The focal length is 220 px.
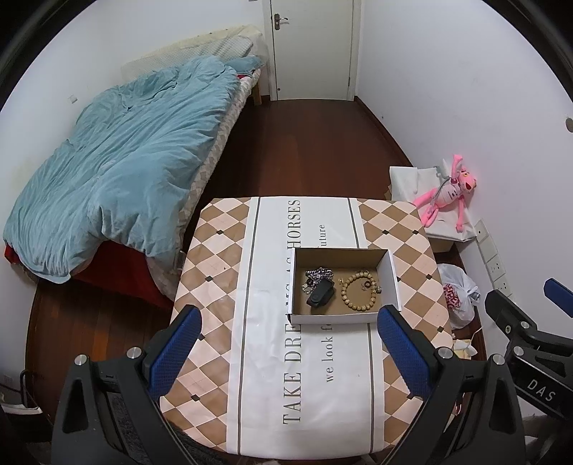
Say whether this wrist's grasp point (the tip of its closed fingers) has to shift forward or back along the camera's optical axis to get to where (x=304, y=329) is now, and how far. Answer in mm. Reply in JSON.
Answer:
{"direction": "forward", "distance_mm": 238}

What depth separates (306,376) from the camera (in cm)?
32.0

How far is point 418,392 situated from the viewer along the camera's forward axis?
6.1cm

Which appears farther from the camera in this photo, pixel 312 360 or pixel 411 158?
pixel 411 158

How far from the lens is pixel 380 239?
46.9cm

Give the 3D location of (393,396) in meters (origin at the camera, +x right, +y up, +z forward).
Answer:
(0.185, -0.269, 0.284)

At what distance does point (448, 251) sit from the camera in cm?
87.4

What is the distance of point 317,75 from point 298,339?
244.3cm

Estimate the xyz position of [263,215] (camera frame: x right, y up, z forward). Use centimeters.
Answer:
(-6.0, 6.5, 51.9)

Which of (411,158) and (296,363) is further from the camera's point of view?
(411,158)

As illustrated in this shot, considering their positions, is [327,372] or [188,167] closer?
[327,372]

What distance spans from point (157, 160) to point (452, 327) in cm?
119.5

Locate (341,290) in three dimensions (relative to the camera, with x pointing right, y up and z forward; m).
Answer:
(0.101, -0.091, 0.406)

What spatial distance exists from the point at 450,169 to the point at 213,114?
1.10m

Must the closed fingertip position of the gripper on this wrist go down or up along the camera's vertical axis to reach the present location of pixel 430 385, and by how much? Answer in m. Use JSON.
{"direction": "down", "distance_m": 0.018}

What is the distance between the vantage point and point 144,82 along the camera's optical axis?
114.2 cm

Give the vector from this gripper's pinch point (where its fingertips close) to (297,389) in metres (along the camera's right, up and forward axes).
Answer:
(0.015, -0.209, 0.177)

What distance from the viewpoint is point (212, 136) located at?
0.69 m

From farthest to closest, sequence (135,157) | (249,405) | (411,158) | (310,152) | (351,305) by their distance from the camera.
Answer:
(310,152), (411,158), (135,157), (351,305), (249,405)

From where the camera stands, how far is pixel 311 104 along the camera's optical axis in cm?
198.7

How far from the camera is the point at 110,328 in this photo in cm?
75.8

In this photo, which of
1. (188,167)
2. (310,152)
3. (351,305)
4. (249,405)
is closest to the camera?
(249,405)

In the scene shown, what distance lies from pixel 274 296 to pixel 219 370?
0.17m

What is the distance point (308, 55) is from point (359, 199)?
2085 millimetres

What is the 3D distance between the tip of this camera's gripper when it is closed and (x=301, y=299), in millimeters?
280

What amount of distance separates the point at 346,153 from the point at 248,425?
155.7 cm

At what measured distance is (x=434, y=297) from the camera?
1.251 ft
